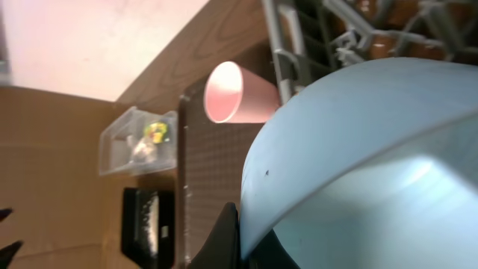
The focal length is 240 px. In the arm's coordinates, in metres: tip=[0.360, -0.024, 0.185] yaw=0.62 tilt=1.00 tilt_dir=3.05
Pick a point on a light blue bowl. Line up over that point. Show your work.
Light blue bowl: at (407, 224)
Where the gripper would land: (335, 205)
Error right in the picture ≈ 0.030 m
Error up in the picture ≈ -0.009 m
Picture right, in the arm's axes = (cos(yaw), sin(yaw)) = (cos(0.62), sin(0.62)) = (0.814, 0.581)
Picture up, in the arm's axes = (-sin(yaw), cos(yaw)) = (-0.581, 0.814)
Move = error right × picture right + error up × picture up = 0.030 × (0.814, 0.581) + (-0.009) × (-0.581, 0.814) = (0.030, 0.010) m
New position = tip + move = (0.360, -0.024) + (0.030, 0.010) = (0.390, -0.014) m
Length of the move = √(0.030² + 0.010²) = 0.032 m
Lined up before moving (within 0.02 m)? 0.032 ≥ 0.02, so no
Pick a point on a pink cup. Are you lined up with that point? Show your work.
Pink cup: at (241, 96)
Where the gripper would land: (335, 205)
Error right in the picture ≈ -0.127 m
Error up in the picture ≈ 0.104 m
Picture right, in the arm's axes = (cos(yaw), sin(yaw)) = (cos(0.62), sin(0.62)) = (0.814, 0.581)
Picture up, in the arm's axes = (-sin(yaw), cos(yaw)) = (-0.581, 0.814)
Move = error right × picture right + error up × picture up = -0.127 × (0.814, 0.581) + 0.104 × (-0.581, 0.814) = (-0.164, 0.011) m
New position = tip + move = (0.360, -0.024) + (-0.164, 0.011) = (0.196, -0.013) m
Length of the move = √((-0.164)² + 0.011²) = 0.164 m
Lined up (within 0.02 m)? 0.164 ≥ 0.02, so no
